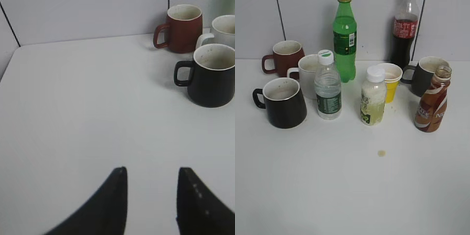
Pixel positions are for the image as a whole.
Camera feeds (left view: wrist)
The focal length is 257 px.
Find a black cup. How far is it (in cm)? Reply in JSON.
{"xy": [214, 74], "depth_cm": 43.1}
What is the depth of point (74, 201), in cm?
37.1
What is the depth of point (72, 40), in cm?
67.6
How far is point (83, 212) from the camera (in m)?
0.080
